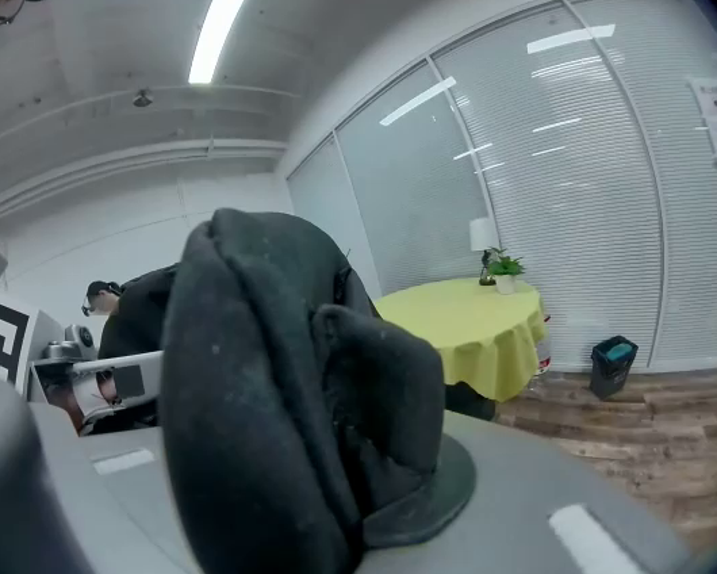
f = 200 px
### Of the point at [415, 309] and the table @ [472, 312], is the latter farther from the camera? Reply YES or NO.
NO

